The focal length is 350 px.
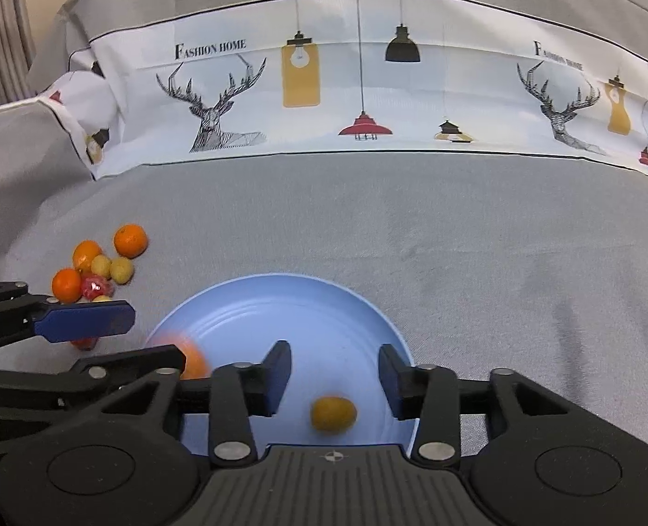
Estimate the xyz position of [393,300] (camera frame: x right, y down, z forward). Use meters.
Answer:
(0.057, 0.031, 0.282)

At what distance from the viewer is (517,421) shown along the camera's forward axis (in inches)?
2.36

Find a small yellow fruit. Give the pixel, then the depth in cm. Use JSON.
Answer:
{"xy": [333, 414], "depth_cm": 19.3}

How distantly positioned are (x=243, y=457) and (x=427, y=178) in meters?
0.406

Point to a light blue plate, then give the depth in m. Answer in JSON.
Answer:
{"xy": [292, 301], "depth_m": 0.274}

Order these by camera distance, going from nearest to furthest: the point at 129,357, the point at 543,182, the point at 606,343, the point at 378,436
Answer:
1. the point at 129,357
2. the point at 378,436
3. the point at 606,343
4. the point at 543,182

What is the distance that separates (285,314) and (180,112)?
0.452m

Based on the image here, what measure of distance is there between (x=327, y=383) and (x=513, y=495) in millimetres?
196

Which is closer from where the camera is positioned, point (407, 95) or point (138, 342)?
point (138, 342)

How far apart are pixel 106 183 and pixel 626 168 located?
2.922 feet

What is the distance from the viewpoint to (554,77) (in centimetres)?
44.6

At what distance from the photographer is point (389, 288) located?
0.957 feet

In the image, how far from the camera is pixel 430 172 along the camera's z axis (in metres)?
0.417

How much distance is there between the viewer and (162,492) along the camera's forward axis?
0.043 m

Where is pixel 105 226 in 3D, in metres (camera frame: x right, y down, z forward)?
(-0.281, -0.048, 0.382)

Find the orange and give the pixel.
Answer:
(192, 359)

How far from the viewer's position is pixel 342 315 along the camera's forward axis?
0.847ft

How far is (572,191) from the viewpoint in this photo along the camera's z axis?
0.382 m

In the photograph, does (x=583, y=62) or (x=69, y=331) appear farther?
(x=583, y=62)

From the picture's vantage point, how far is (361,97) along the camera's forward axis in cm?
51.7
